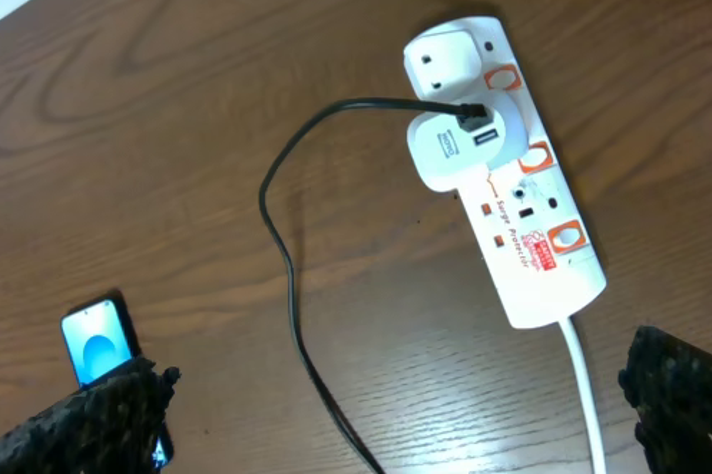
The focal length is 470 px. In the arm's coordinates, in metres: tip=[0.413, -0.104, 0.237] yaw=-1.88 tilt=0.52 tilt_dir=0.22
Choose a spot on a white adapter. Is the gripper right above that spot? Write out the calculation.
White adapter: pixel (492, 161)
Going straight down, the gripper lands at: (473, 269)
Error right in the image ≈ 0.016 m
Error up in the image ≈ 0.069 m
Image right, in the arm's axes = (cos(yaw), sin(yaw)) = (cos(-1.88), sin(-1.88)) = (-0.304, -0.953)
Image up, in the arm's axes = (-sin(yaw), cos(yaw)) = (0.953, -0.304)
Move = error right × image right + error up × image up = 0.016 × (-0.304, -0.953) + 0.069 × (0.953, -0.304) = (0.061, -0.036) m
Target = tip + move = (0.413, -0.104) + (0.061, -0.036) = (0.474, -0.140) m
Distance to move = √(0.061² + (-0.036)²) = 0.071 m
Lined up (within 0.02 m)? 0.071 ≥ 0.02, so no
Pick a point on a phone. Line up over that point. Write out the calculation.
Phone: pixel (98, 330)
Going straight down, the gripper lands at: (473, 269)
Error right in the image ≈ -0.338 m
Error up in the image ≈ -0.067 m
Image right, in the arm's axes = (cos(yaw), sin(yaw)) = (cos(-1.88), sin(-1.88)) = (-0.304, -0.953)
Image up, in the arm's axes = (-sin(yaw), cos(yaw)) = (0.953, -0.304)
Move = error right × image right + error up × image up = -0.338 × (-0.304, -0.953) + (-0.067) × (0.953, -0.304) = (0.039, 0.342) m
Target = tip + move = (0.413, -0.104) + (0.039, 0.342) = (0.452, 0.238) m
Distance to move = √(0.039² + 0.342²) = 0.344 m
Lined up already (within 0.02 m)? 0.344 ≥ 0.02, so no
